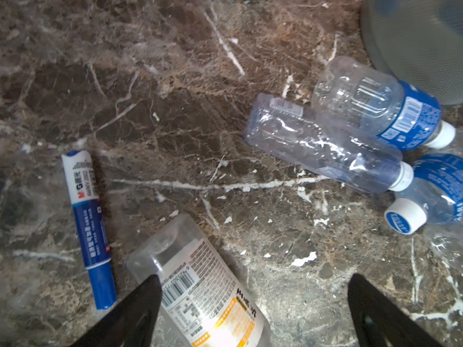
(1) If the barcode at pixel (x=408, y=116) were pushed sideways toward the image's nearest edge, would it go left or right?
Solution: right
(2) Could a small rightward step, from the camera's view, help line the gripper up with the barcode?
Solution: yes
